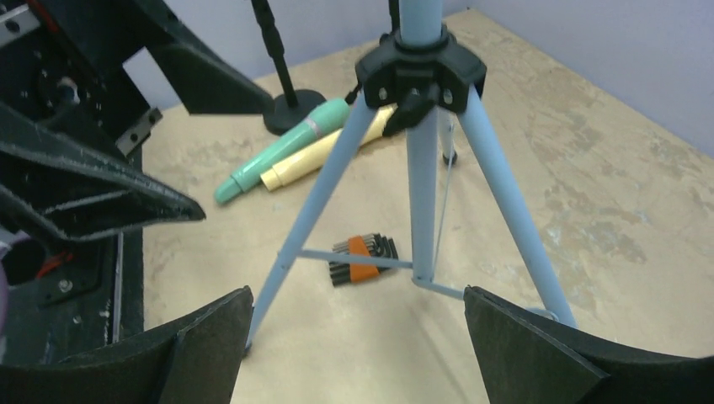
Is the hub seen at (418, 71) at a shallower depth than the surface at (115, 93)? Format: JSON
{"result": true}
How far does the camera sit from the surface at (218, 176) in inches? Format: JSON
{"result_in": 21.3}
Which has the larger depth value, the surface at (667, 17) or the surface at (185, 30)? Format: JSON
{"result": "surface at (667, 17)"}
Which is more close to camera, the surface at (677, 204) or the surface at (86, 130)? Format: JSON
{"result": "surface at (86, 130)"}
